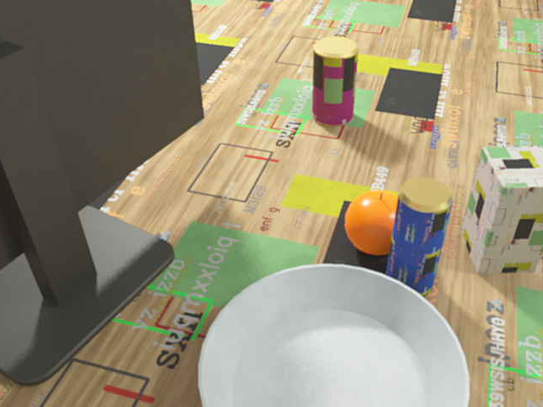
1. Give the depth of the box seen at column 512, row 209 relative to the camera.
approx. 23.2 in
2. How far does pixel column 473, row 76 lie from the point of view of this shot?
approx. 39.8 in
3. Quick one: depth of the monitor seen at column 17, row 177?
approx. 20.3 in
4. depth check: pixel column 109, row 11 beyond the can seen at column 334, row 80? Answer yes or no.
no
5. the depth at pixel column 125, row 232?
approx. 27.8 in
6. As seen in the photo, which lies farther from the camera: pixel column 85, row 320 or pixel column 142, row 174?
pixel column 142, row 174
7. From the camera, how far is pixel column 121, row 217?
approx. 29.2 in
